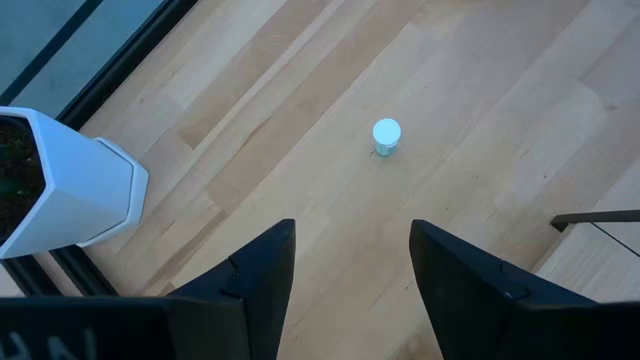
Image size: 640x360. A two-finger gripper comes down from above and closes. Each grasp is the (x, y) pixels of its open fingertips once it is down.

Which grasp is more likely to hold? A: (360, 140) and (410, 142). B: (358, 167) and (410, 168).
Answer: A

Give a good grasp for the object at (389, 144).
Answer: [[363, 137], [407, 143]]

